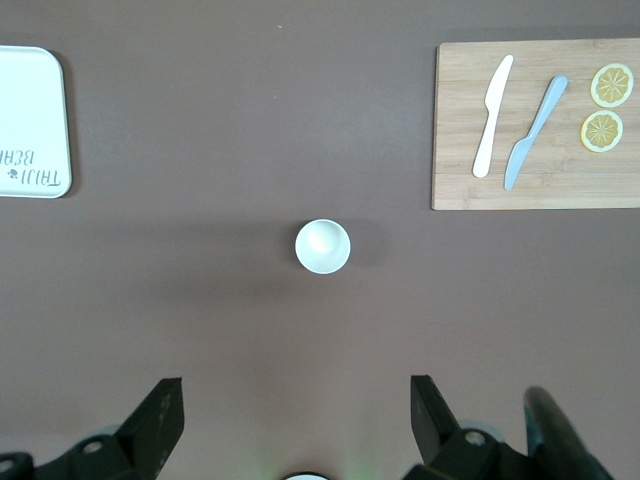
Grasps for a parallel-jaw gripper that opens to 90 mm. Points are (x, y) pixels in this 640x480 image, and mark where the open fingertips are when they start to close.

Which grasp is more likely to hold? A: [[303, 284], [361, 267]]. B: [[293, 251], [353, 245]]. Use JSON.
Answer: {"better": "B", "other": "slips"}

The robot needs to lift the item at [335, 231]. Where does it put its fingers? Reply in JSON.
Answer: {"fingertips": [[294, 237], [351, 243]]}

